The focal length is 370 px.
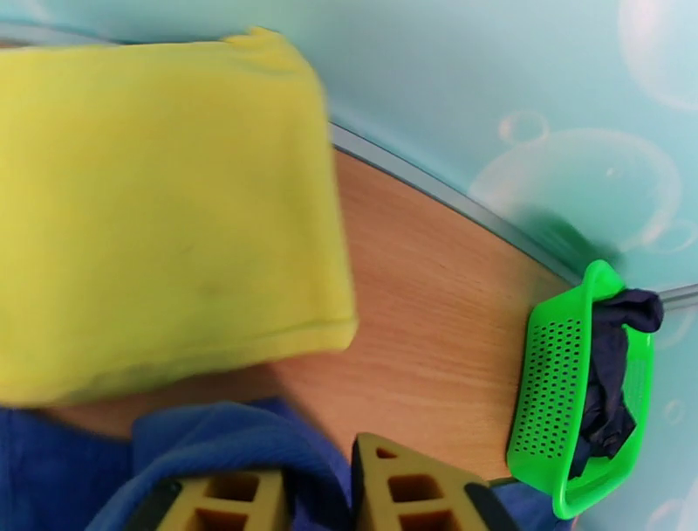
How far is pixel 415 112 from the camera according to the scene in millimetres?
296

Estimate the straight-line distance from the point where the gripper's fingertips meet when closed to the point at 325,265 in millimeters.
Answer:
131

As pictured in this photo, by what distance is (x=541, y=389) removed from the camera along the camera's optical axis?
0.29 meters

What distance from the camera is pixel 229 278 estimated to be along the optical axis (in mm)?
193

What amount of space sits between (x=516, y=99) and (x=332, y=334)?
23.6 centimetres

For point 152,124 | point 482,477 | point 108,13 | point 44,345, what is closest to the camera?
point 44,345

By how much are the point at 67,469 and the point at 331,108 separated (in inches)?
13.46

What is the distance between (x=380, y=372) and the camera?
10.32 inches

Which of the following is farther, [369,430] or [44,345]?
[369,430]

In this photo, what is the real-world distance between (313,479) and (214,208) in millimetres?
158

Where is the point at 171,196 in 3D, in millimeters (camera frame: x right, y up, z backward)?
(-87, 39, -186)

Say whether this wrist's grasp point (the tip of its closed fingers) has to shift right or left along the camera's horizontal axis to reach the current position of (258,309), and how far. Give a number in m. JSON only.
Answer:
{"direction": "left", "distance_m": 0.041}

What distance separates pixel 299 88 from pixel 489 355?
11.13 inches

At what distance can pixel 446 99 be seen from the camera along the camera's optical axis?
272 mm

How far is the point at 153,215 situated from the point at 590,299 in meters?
0.36

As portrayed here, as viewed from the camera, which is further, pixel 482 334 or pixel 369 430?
pixel 482 334

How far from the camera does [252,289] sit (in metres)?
0.20

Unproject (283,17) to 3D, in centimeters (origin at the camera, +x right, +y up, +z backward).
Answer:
(-3.3, 18.6, -22.2)

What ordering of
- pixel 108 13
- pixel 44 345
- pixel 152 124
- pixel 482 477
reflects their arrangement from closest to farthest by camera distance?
pixel 44 345 → pixel 152 124 → pixel 108 13 → pixel 482 477

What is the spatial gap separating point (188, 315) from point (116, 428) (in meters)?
0.09

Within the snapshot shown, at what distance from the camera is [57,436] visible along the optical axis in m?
0.14

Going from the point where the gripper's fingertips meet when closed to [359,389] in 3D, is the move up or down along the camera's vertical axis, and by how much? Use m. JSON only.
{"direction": "down", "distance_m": 0.037}

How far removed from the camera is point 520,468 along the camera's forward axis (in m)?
0.28

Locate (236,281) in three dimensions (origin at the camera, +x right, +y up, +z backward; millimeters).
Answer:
(-50, -7, -194)

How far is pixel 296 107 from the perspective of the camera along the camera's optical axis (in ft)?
0.70

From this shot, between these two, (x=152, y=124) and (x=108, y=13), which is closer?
(x=152, y=124)

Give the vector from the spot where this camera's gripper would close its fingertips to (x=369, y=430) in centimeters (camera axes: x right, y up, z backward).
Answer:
(2.8, -7.0, -16.0)
